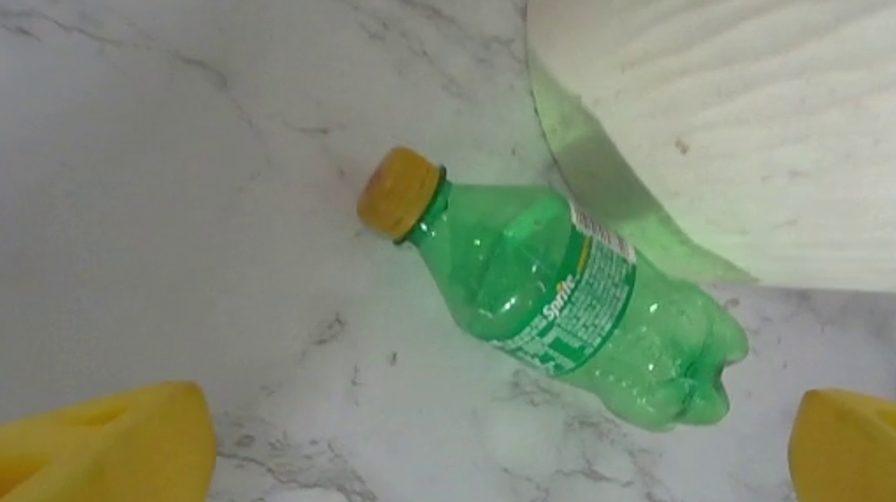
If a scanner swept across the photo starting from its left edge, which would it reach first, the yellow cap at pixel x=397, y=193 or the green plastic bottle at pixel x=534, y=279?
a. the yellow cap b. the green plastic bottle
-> a
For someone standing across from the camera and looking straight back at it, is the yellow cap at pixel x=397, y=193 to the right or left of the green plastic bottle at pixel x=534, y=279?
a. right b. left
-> a
